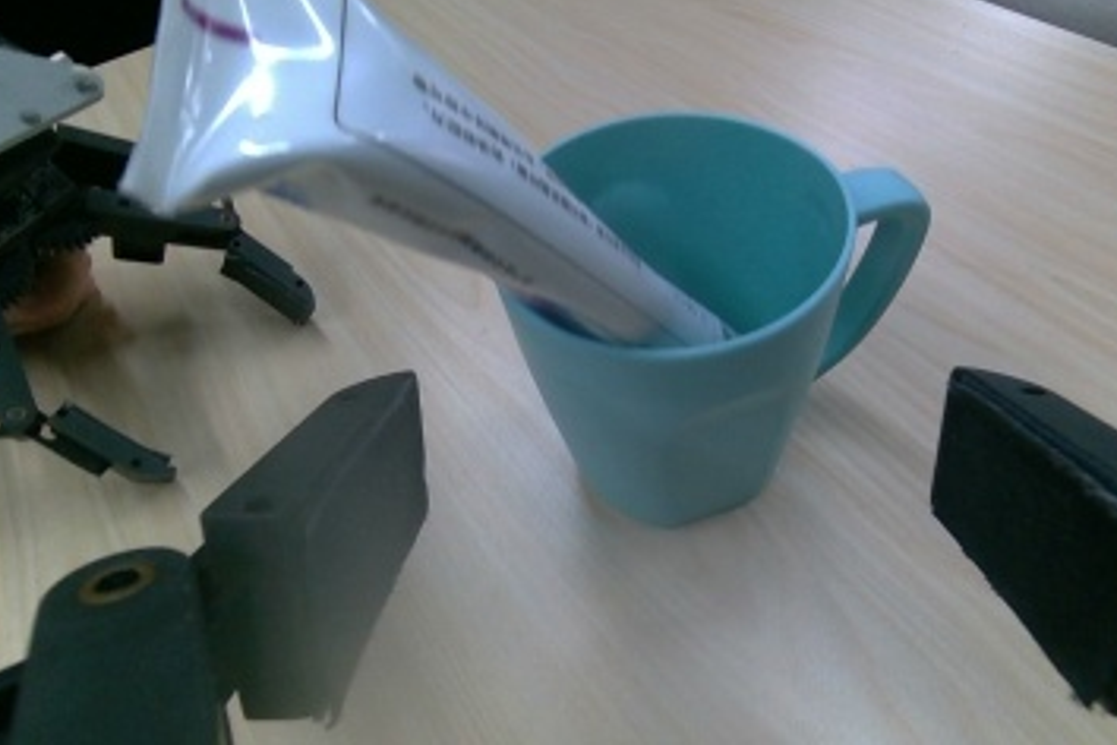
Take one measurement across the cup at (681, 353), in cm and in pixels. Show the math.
Real span ≈ 11.8 cm
Edge pixels: (628, 512), (759, 126)
Apparent span = √((759 - 628)² + (512 - 126)²) = 408 px
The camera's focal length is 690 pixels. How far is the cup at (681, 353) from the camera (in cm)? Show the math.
Depth = focal length × real span / apparent span = 690 × 11.8 / 408 = 20.0 cm
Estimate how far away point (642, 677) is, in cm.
19.6
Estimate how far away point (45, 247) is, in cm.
24.1
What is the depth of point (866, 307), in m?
0.208
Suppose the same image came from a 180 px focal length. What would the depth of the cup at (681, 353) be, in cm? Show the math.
Depth = focal length × real span / apparent span = 180 × 11.8 / 408 = 5.2 cm
